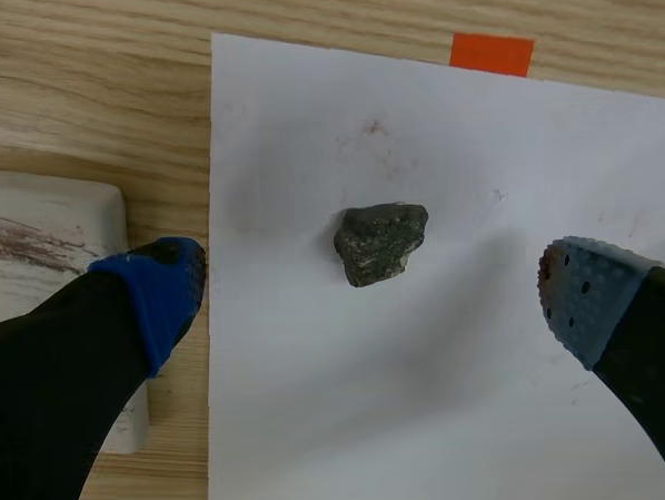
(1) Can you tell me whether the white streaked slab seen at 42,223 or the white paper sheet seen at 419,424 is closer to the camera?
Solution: white streaked slab
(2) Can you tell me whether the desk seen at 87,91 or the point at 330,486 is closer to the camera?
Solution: desk seen at 87,91
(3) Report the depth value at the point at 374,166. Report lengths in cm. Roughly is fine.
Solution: 12
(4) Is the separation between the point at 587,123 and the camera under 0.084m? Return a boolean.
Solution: False
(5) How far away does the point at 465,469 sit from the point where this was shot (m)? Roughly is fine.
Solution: 0.18
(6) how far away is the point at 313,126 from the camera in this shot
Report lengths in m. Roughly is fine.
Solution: 0.12
